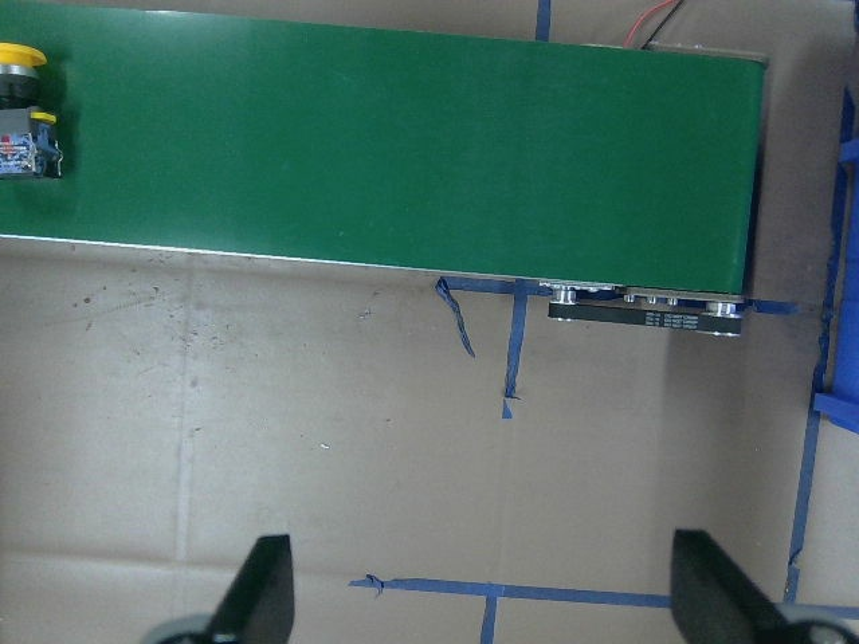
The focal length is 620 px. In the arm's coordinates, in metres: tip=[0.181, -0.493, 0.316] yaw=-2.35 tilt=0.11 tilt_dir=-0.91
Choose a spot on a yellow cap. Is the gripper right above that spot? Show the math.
Yellow cap: pixel (14, 54)
Where the gripper would land: (444, 395)
Offset right in the image: about -0.258 m
Offset up in the image: about 0.226 m
Image right, in the arm's axes = (cos(yaw), sin(yaw)) = (cos(-2.35), sin(-2.35)) = (-0.703, -0.711)
Image up, in the arm's axes = (-sin(yaw), cos(yaw)) = (0.711, -0.703)
Move = offset right * image right + offset up * image up = -0.258 * (-0.703, -0.711) + 0.226 * (0.711, -0.703) = (0.342, 0.025) m
Goal = tip + move = (0.181, -0.493) + (0.342, 0.025) = (0.523, -0.468) m
Distance to move = sqrt(0.342^2 + 0.025^2) = 0.343 m
Lined up (within 0.02 m)? 0.343 >= 0.02, so no
